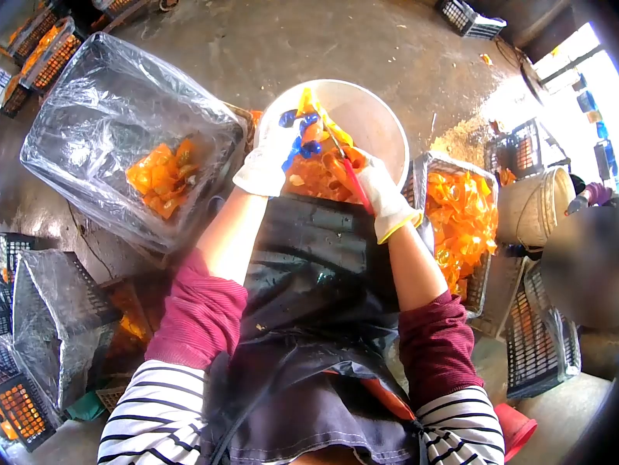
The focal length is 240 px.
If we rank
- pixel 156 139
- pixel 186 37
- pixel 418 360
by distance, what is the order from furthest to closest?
pixel 186 37
pixel 156 139
pixel 418 360

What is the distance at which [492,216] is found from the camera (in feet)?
1.842

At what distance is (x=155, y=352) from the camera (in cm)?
18.1

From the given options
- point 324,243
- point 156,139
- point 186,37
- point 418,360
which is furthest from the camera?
point 186,37

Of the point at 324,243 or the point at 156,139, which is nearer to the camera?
the point at 324,243

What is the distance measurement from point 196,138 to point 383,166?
513 mm

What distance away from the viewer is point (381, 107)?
1.544 feet

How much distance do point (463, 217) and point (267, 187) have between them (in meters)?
0.537

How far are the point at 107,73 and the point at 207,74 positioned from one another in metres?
0.580

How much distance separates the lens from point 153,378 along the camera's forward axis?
0.490 feet

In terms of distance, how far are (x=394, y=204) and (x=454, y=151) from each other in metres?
0.712

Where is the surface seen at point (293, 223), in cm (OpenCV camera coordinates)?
(-2.3, -1.3, 35.1)

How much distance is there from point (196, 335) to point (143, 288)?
0.608 metres

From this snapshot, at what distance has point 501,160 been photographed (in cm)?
82.7

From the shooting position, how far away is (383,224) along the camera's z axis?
0.338m

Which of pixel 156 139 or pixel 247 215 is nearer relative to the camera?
pixel 247 215

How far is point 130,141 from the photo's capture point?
0.443 meters

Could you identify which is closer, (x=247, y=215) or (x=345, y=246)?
(x=247, y=215)

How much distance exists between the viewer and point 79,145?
31.8 centimetres

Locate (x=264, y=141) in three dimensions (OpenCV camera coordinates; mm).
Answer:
(-60, -124, 303)

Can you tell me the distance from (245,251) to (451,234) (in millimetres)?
559

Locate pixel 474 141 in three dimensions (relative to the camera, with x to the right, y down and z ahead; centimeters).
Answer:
(74.6, -39.0, 82.0)

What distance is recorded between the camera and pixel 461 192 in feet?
1.822
